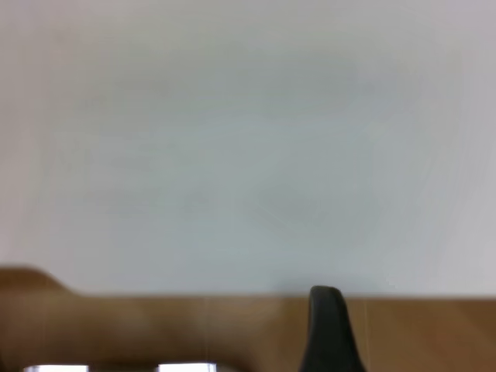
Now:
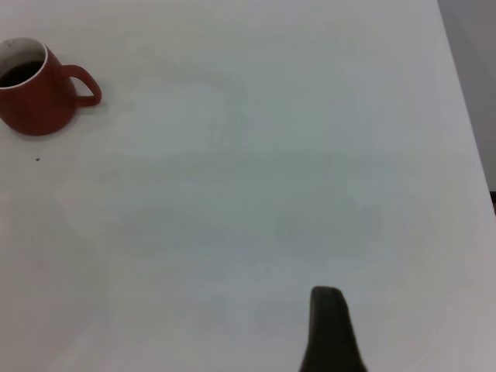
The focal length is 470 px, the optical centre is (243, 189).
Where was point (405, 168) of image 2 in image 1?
[432, 34]
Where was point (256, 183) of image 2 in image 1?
[254, 50]
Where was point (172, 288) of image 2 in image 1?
[160, 174]
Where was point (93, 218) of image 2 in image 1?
[64, 91]
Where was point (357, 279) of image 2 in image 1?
[363, 167]
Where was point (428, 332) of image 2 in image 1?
[433, 223]
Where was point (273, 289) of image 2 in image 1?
[271, 177]
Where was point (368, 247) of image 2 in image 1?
[379, 131]
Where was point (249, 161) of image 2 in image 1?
[247, 21]
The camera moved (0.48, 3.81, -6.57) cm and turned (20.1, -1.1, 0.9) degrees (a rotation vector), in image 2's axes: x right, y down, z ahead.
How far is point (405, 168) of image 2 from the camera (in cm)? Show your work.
In image 1: (432, 34)
Lens distortion: small
Without the rotation = (432, 34) rotated by (-20.1, 1.1, -0.9) degrees = (432, 201)
Disparity in y = 201 - 168 = 33 px
Pixels from centre = 201 - 189 = 12 px
Depth = (focal length * move down - pixels from centre * move ahead) / disparity = (470 * 3.81 - 12 * (-6.57)) / 33 = (1790.7 - (-78.84)) / 33 = 1869.54 / 33 = 56.7 cm
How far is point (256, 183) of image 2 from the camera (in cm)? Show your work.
In image 1: (254, 50)
Lens distortion: small
Without the rotation = (254, 50) rotated by (-20.1, 1.1, -0.9) degrees = (262, 219)
Disparity in y = 219 - 183 = 36 px
Pixels from centre = 219 - 189 = 30 px
Depth = (focal length * move down - pixels from centre * move ahead) / disparity = (470 * 3.81 - 30 * (-6.57)) / 36 = (1790.7 - (-197.1)) / 36 = 1987.8 / 36 = 55.2 cm
